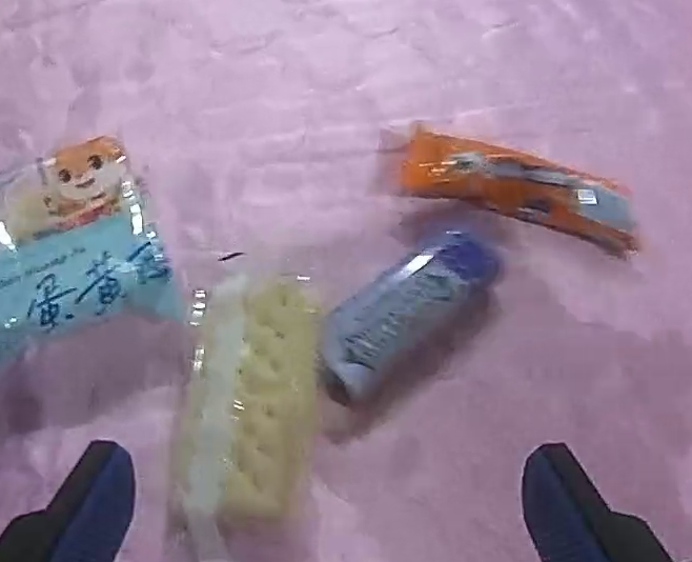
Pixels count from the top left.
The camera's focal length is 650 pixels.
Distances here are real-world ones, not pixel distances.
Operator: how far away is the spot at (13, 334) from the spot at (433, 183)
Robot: About 0.164 m.
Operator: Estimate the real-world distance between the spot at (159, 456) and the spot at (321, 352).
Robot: About 0.064 m.
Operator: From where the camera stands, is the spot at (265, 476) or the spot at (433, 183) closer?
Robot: The spot at (265, 476).
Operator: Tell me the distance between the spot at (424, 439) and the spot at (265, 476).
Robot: About 0.062 m.
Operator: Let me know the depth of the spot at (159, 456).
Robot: About 0.200 m.
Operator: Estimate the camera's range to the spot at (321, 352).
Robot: About 0.205 m.
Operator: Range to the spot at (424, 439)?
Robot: About 0.214 m.
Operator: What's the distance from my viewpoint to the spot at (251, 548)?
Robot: About 0.189 m.
